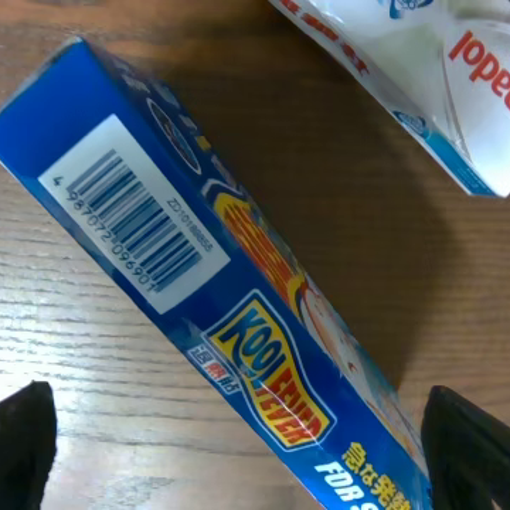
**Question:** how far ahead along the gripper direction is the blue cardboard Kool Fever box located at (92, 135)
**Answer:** 11 mm.

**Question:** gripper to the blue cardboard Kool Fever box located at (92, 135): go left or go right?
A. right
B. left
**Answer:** B.

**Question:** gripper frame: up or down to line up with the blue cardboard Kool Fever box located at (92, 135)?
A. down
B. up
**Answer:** B.

